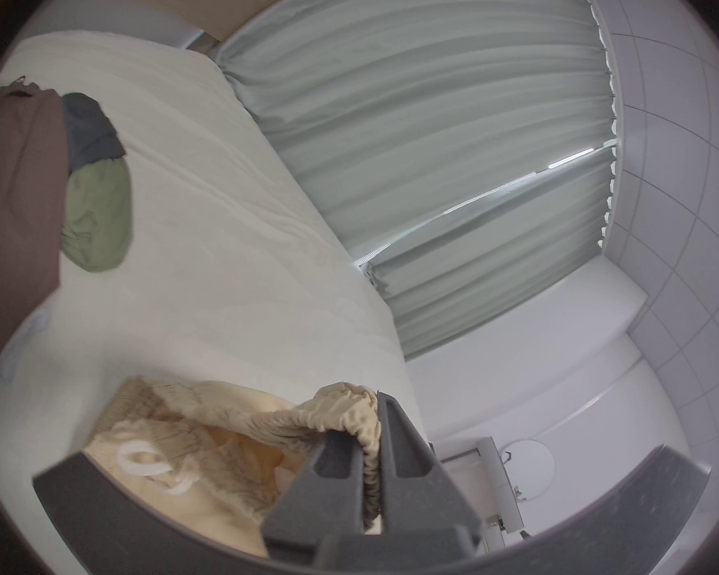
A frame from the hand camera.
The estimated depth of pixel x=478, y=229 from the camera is 50 inches.
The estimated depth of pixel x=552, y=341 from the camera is 62 inches.
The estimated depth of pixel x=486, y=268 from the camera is 61 inches.
